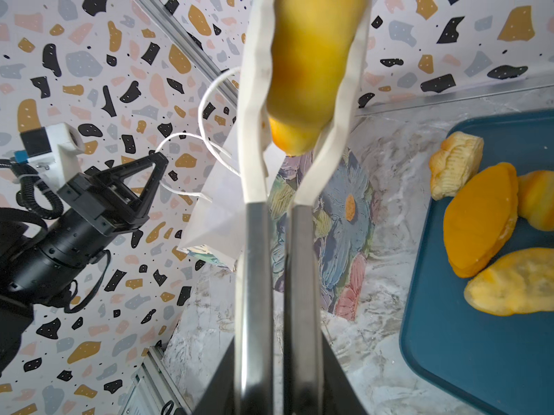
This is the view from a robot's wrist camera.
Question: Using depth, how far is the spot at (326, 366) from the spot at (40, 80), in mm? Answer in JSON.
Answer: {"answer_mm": 691}

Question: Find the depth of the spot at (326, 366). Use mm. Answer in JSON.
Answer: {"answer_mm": 68}

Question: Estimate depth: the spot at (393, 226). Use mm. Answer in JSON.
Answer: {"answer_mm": 400}

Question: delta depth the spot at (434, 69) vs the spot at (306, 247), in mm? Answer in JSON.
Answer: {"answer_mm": 378}

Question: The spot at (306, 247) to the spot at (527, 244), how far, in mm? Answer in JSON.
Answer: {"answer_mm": 375}

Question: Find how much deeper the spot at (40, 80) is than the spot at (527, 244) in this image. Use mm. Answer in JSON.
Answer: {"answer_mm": 181}

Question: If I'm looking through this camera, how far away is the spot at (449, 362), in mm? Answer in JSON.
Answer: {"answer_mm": 285}

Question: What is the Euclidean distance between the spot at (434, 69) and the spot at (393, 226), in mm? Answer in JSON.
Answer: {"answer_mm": 302}

